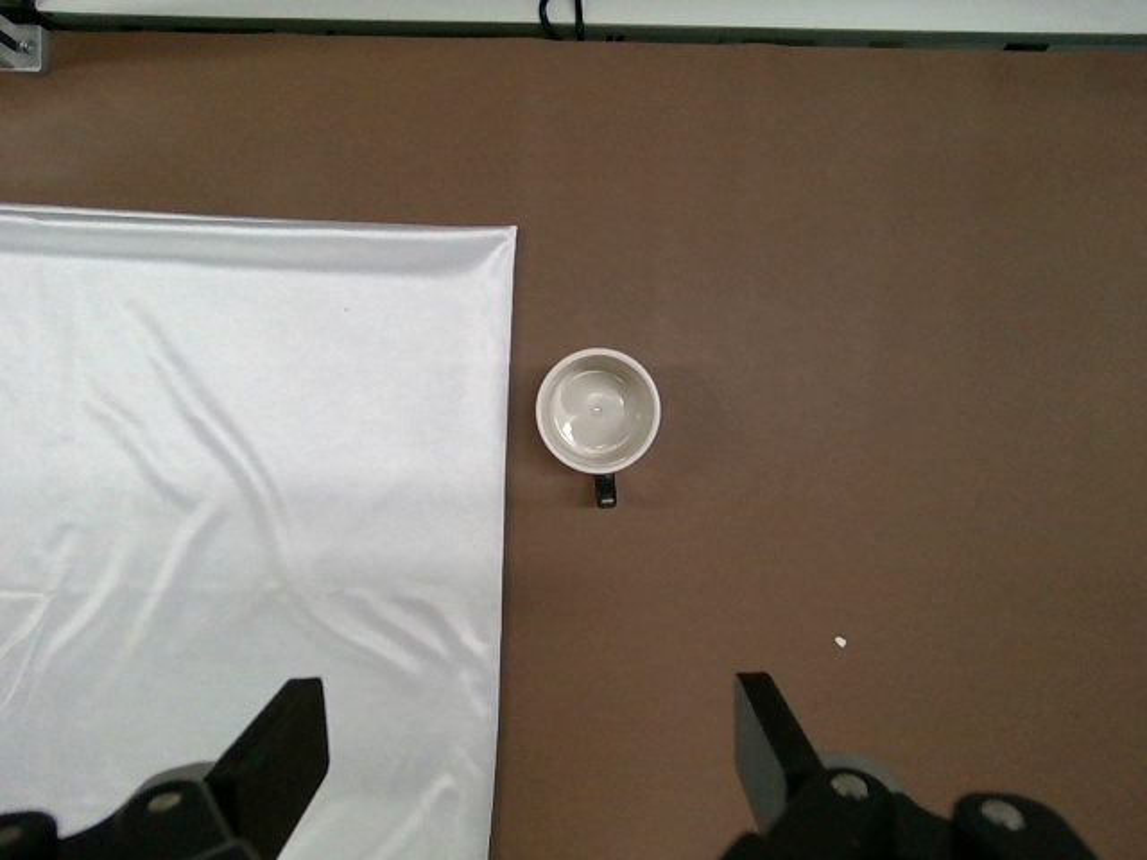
Measured across, the mug comes to 101 mm.
The cloth sits 614 mm from the camera.
